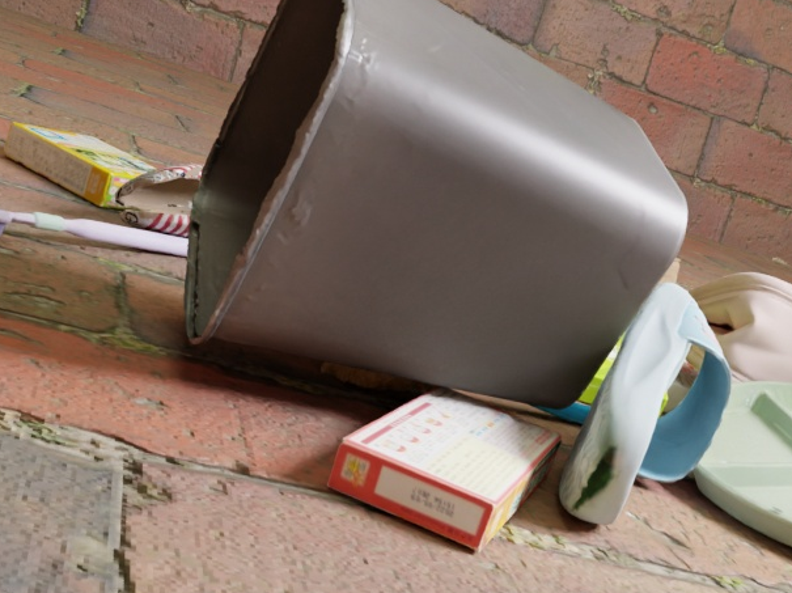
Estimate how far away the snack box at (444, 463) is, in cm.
60.5
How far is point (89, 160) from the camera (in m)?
1.001
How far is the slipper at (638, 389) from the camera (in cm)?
69.7
